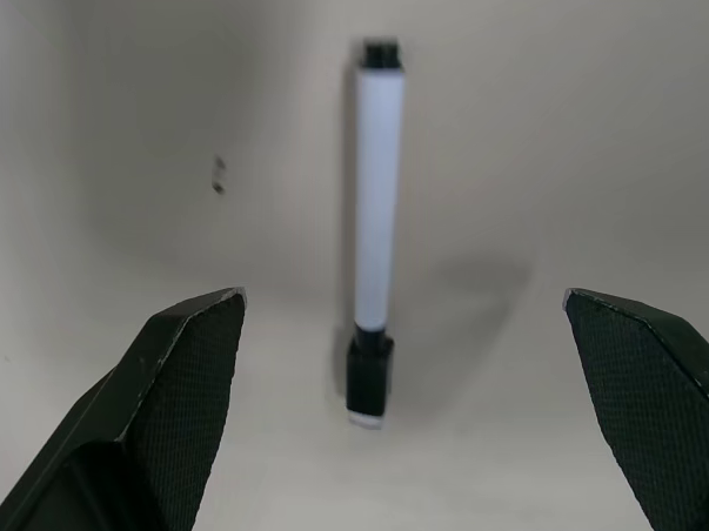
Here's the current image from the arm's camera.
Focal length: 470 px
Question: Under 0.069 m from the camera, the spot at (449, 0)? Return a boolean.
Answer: False

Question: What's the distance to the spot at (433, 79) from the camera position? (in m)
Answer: Approximately 0.096 m.

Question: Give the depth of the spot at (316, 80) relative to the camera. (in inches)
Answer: Approximately 4.0 in.

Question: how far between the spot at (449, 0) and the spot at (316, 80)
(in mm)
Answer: Approximately 31 mm.

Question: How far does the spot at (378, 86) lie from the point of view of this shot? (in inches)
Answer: Approximately 3.8 in.

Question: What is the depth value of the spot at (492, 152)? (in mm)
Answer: Approximately 101 mm.

